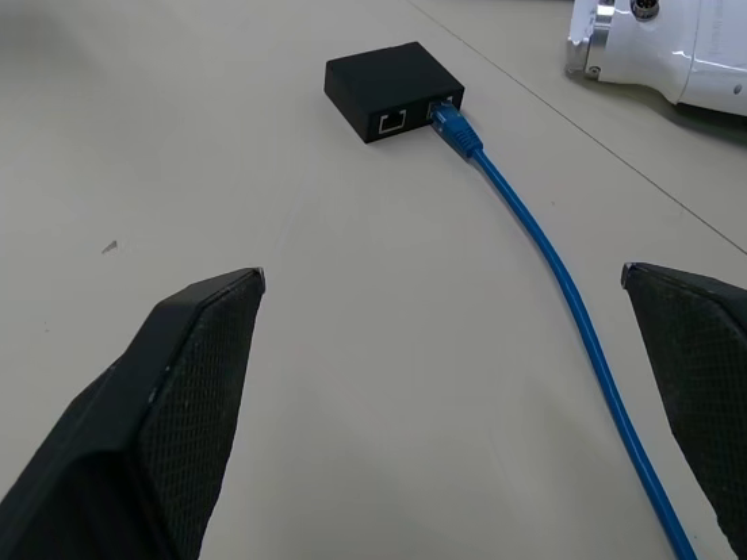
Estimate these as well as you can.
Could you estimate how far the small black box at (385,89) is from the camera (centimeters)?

The depth is 25.4 centimeters.

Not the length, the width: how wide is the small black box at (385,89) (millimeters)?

Around 60 millimeters across.

